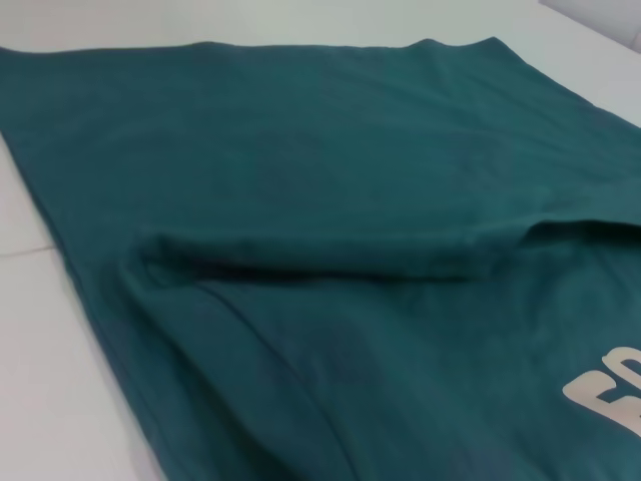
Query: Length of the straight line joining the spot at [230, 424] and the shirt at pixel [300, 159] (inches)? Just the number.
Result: 8.3
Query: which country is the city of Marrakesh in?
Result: Marrakesh is in Morocco.
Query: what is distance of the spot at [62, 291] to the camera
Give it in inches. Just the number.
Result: 10.8
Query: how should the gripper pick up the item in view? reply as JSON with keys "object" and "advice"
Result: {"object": "dark teal fabric item", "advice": "Pinch a raised fold or a free edge, lift slowly, and avoid pressing hard into the surface underneath."}
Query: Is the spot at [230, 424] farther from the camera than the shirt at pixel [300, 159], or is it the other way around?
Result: shirt at pixel [300, 159]
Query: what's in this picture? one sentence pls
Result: A dark teal piece of fabric, probably a shirt, lies partly creased on a pale surface, with a bit of cream-coloured print showing at the right edge.
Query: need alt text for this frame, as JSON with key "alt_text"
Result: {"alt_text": "Close-up of rumpled dark teal cloth with a pale printed marking, spread on a whitish surface"}
